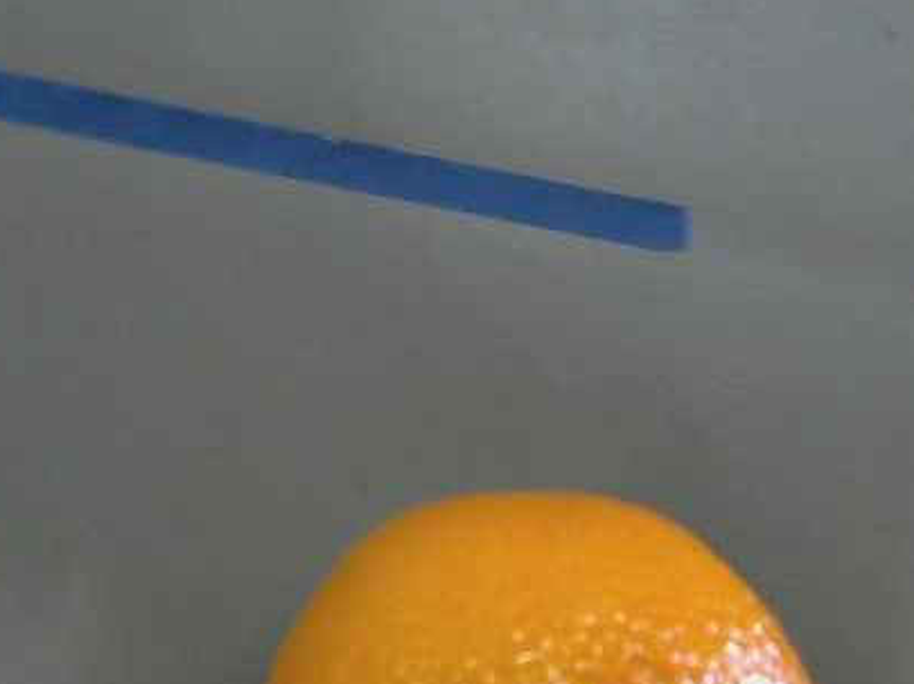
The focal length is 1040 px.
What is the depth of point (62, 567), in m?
0.185
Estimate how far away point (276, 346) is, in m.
0.196
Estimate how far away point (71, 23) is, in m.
0.204
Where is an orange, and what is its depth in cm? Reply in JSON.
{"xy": [443, 649], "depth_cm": 13.6}
